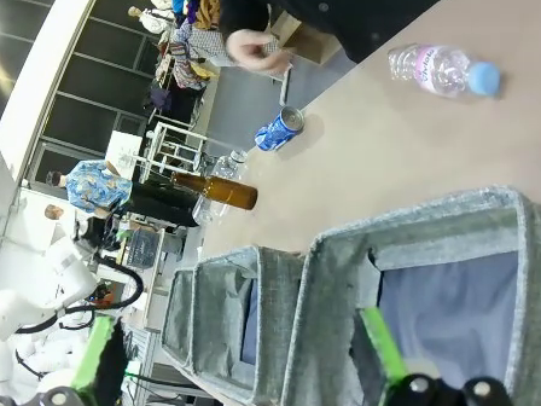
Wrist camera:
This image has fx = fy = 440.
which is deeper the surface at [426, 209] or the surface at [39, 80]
the surface at [39, 80]
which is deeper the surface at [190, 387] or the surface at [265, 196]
the surface at [190, 387]
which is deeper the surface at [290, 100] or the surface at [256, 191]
the surface at [290, 100]
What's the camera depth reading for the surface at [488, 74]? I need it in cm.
37.5 centimeters
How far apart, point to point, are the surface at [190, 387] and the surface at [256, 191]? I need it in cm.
183.7 centimeters
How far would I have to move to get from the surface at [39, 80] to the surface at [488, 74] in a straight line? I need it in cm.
621.7 centimeters
